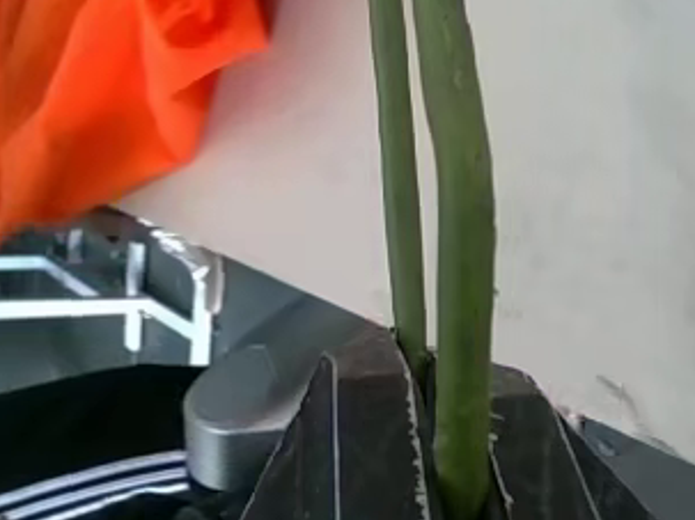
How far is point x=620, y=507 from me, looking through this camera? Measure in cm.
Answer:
Approximately 6.5 cm.
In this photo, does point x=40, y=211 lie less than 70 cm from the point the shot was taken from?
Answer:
Yes.
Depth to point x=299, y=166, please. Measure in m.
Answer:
Approximately 0.221 m.
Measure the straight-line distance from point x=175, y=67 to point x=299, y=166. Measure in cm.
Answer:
Approximately 4.2 cm.
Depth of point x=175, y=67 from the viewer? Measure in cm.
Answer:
Approximately 23.1 cm.
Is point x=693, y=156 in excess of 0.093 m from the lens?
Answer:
Yes.
